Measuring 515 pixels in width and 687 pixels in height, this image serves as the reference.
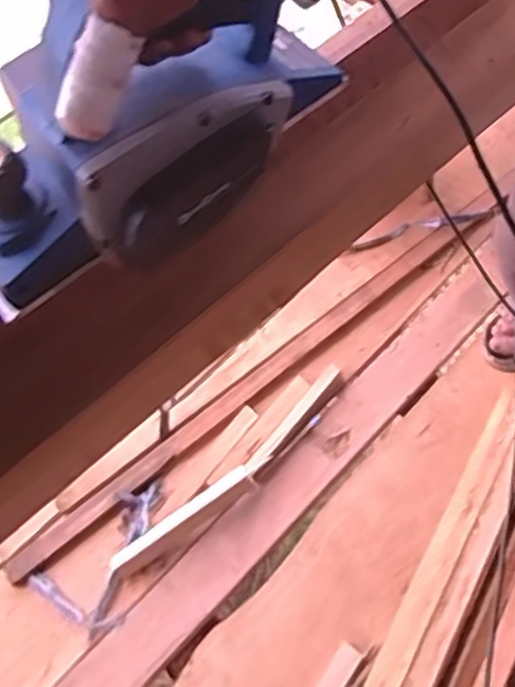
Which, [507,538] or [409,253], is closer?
[507,538]

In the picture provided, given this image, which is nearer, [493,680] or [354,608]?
[493,680]

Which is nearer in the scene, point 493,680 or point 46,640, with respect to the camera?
point 493,680

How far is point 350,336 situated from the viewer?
1.26 m

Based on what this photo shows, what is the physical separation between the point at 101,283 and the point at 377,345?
2.506 feet

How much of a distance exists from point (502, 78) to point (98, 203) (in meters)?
0.37

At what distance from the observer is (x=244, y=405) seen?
1.26m

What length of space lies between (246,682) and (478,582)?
13.37 inches

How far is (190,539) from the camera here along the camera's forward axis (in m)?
1.20

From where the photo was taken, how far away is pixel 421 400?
119.9 cm

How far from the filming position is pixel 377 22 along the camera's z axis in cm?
52.8

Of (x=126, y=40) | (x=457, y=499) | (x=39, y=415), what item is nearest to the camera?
(x=126, y=40)

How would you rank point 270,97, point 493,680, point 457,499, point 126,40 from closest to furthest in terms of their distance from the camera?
point 126,40 → point 270,97 → point 493,680 → point 457,499

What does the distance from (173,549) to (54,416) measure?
0.72m

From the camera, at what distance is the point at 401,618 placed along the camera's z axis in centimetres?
106.2

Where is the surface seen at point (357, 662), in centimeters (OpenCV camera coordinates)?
(14.5, 40.7, 108.3)

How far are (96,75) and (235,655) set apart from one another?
3.084 feet

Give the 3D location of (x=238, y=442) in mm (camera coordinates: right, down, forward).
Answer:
(-20, 143, 1230)

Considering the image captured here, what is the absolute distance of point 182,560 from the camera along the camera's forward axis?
1.20 m

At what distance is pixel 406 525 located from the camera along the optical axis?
1140 mm

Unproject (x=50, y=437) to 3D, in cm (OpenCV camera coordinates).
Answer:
(-12.9, 5.3, 52.8)

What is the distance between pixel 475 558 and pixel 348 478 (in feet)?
0.77

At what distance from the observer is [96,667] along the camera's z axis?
117.5 cm
